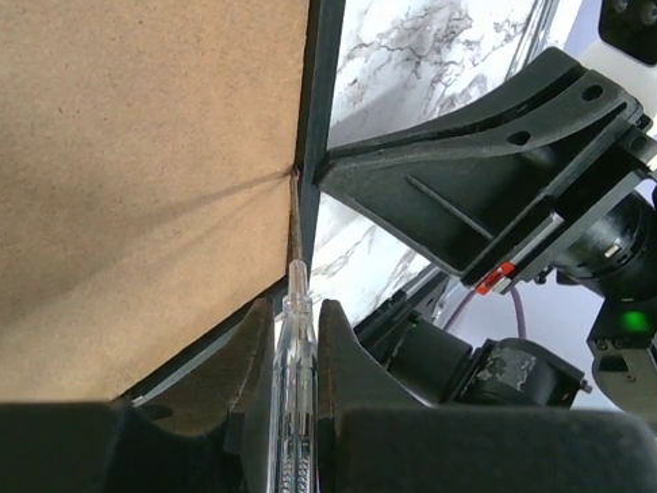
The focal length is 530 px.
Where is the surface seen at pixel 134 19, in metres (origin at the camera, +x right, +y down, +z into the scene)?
(-0.045, -0.053, 0.122)

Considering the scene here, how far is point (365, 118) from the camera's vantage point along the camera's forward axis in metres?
0.26

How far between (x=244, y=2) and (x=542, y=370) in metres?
0.36

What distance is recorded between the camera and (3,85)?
0.343 feet

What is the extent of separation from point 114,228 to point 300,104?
0.08m

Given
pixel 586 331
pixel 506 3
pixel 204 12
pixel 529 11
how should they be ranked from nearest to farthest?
1. pixel 204 12
2. pixel 506 3
3. pixel 529 11
4. pixel 586 331

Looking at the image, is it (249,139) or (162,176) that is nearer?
(162,176)

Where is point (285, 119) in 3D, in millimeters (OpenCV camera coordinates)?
(-15, -45, 187)

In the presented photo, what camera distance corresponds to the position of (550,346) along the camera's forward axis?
706mm

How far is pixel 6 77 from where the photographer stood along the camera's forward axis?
4.10 inches

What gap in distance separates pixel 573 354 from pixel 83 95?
0.71m

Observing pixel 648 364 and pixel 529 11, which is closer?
pixel 648 364

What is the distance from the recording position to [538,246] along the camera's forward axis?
233 millimetres

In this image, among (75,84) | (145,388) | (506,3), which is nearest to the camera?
(75,84)

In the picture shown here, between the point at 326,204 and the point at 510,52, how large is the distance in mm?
241

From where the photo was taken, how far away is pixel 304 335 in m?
0.13

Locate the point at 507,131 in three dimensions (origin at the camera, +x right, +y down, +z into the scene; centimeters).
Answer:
(7.3, -4.7, 21.5)

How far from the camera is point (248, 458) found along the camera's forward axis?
7.5 cm

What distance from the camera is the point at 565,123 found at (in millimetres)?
207

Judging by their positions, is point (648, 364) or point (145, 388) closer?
point (145, 388)

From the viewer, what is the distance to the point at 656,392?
282 mm

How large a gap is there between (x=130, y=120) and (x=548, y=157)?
0.17 m

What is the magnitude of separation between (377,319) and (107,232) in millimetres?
294
